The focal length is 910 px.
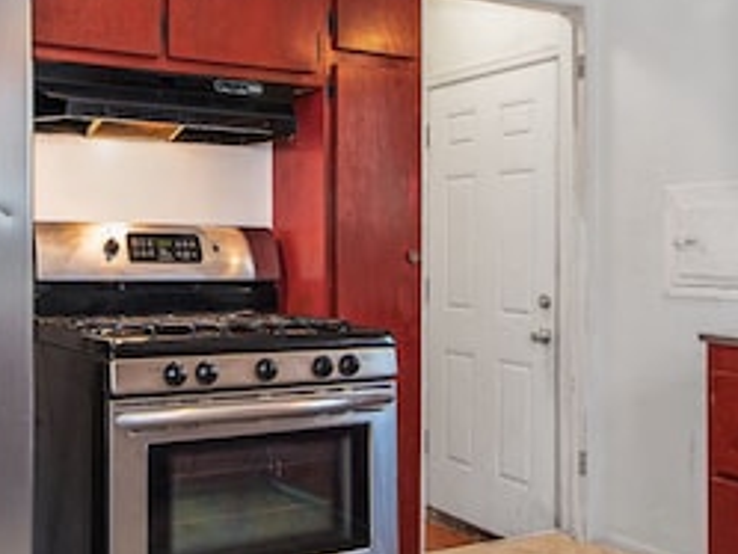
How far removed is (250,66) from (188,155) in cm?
36

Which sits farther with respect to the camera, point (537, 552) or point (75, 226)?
point (537, 552)

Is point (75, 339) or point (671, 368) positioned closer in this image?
point (75, 339)

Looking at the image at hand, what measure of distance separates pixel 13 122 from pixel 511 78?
2783 mm

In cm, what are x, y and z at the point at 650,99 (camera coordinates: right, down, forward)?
(102, -68, 370)

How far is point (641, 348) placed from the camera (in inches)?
147

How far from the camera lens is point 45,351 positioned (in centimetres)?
224

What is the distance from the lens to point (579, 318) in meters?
3.84

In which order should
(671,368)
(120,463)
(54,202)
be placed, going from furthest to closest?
(671,368) > (54,202) > (120,463)

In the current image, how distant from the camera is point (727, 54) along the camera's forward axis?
3.46 m

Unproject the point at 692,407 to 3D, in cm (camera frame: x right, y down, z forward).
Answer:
(112, 47, 359)

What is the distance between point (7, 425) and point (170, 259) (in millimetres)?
1116

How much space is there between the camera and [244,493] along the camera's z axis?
2.17 m

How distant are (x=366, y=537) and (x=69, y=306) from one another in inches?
41.1

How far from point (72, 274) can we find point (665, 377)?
2260mm

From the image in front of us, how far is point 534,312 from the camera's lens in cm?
398

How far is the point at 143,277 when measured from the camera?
2659 mm

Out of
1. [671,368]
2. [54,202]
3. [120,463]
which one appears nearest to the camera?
[120,463]

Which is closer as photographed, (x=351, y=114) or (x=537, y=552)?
(x=351, y=114)

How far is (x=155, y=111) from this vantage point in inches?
97.9

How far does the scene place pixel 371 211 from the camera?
2.92 m

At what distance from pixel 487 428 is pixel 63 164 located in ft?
7.68

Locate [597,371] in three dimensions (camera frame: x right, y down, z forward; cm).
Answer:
(86, 37, 387)
